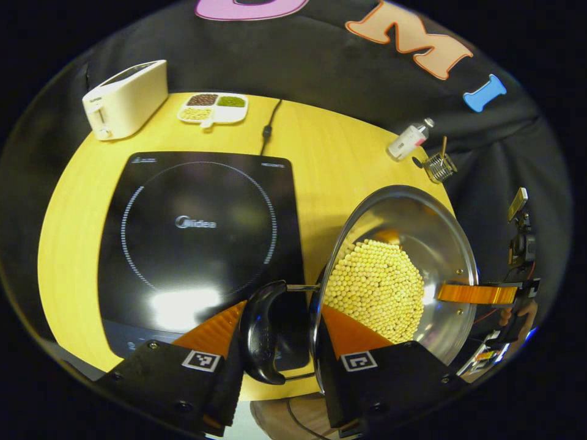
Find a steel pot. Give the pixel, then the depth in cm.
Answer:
[428, 226], 20.3 cm

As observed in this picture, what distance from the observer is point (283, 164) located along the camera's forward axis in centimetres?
30.0

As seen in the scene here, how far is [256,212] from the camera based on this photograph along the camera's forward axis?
9.81 inches

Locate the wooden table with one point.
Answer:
(73, 208)

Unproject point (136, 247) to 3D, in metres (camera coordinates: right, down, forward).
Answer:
(-0.183, 0.036, 0.173)

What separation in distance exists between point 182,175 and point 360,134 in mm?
501

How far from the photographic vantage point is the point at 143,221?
188 millimetres

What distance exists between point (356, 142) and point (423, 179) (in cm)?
27.5

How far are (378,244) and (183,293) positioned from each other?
228 millimetres

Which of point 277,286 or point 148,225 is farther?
point 148,225

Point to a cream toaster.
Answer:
(125, 97)

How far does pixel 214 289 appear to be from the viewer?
7.48 inches

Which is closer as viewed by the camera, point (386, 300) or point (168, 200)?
point (386, 300)

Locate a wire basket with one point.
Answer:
[439, 166]

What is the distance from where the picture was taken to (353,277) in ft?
0.603

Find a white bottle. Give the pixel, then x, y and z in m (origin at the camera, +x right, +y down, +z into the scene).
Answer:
[408,140], at (0.315, -0.245, 0.423)

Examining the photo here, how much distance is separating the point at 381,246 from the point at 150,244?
10.67 inches

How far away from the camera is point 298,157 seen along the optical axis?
38.3 centimetres

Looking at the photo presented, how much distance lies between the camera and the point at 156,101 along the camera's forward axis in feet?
0.957

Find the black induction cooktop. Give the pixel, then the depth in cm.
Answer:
(195, 226), 21.2 cm

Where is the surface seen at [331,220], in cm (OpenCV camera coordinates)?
(6.8, 0.2, 34.2)

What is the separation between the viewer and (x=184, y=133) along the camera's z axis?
1.037 ft

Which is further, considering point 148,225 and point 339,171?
point 339,171
